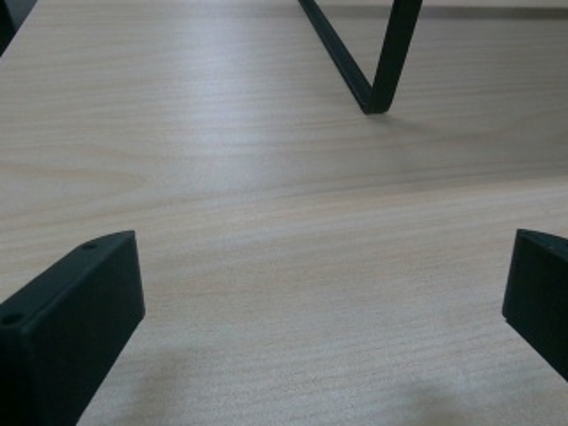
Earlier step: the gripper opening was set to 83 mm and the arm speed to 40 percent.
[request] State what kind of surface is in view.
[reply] It is a light surface with a wood grain pattern.
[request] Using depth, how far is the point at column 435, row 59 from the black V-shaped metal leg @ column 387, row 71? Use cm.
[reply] 12.8 cm.
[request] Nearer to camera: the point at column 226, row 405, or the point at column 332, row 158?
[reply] The point at column 226, row 405.
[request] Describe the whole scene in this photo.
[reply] A pale, wood-grained surface fills most of the view, with a thin black angled bar standing on it near the top. The two dark jaws of a gripper come in from the left and right edges. Nothing is held between them.
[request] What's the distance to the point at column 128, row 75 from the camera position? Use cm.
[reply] 28.6 cm.
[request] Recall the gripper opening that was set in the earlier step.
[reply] 83 mm
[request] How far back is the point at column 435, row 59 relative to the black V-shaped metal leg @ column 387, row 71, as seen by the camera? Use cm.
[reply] 9.6 cm.
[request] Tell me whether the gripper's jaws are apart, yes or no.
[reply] Yes, they are apart.
